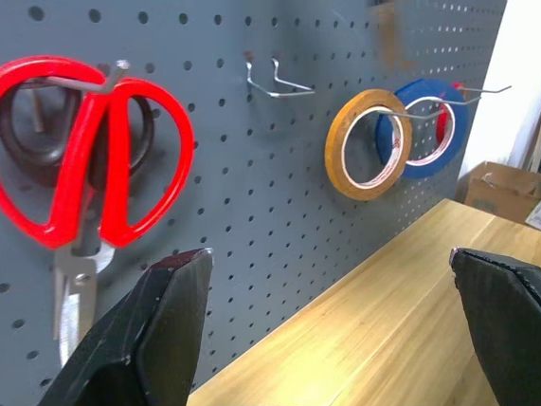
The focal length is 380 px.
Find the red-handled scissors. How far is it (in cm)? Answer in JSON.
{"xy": [55, 232], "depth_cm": 16.4}
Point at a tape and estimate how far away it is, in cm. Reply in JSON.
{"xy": [375, 100], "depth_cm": 33.5}
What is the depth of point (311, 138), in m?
0.33
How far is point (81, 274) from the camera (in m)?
0.18
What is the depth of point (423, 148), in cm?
48.5
